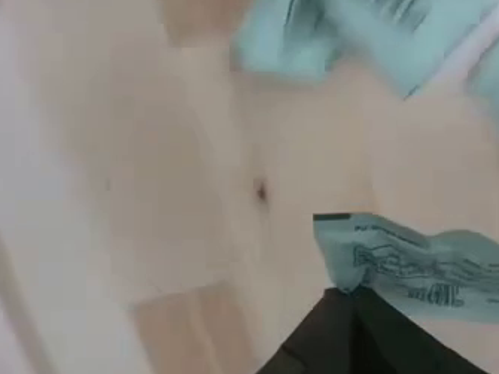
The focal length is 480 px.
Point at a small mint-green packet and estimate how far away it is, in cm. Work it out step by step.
Pixel: (289, 43)
Edge pixels: (255, 1), (341, 42)
Size in pixels = sqrt((341 - 255)**2 + (42 - 1)**2) = 95 px
Actual size ~ 2.5 cm
Distance = focal length * actual size / size in pixels = 480 * 2.5 / 95 = 12.6 cm
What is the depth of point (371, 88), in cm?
13.8
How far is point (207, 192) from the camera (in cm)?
14.8
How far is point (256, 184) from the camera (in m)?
0.146
